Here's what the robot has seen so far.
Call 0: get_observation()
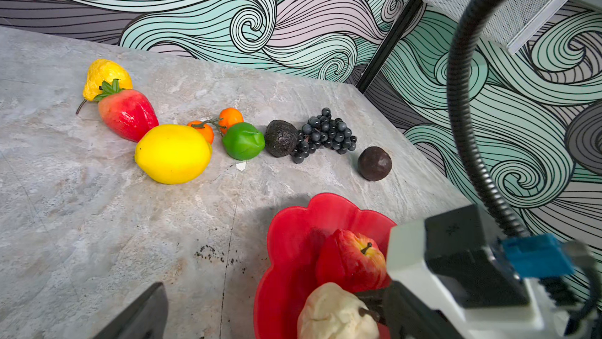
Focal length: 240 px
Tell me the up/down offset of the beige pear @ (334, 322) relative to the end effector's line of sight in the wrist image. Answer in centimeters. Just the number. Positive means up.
-10.0
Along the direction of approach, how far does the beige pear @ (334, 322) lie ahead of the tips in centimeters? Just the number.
4.7
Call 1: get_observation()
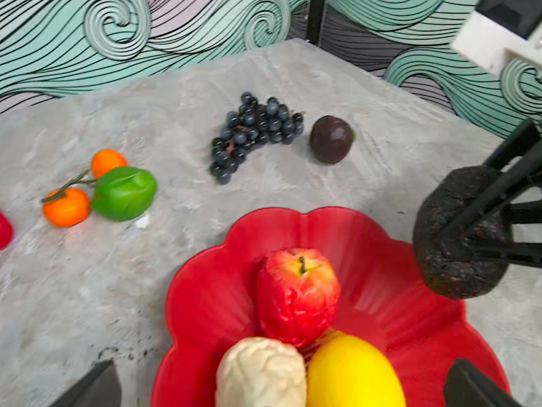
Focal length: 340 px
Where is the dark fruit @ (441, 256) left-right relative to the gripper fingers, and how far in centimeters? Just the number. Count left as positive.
-10.3
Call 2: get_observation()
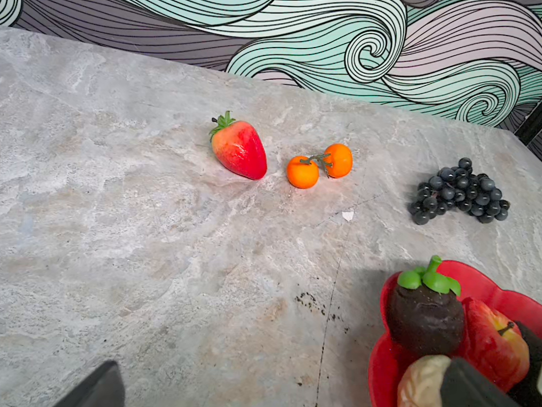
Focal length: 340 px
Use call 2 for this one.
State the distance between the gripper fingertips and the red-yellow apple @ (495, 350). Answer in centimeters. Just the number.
25.4
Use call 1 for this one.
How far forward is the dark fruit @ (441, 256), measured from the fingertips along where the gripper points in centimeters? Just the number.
10.8
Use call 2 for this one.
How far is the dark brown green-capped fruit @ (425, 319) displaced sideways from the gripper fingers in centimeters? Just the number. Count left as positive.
-11.4
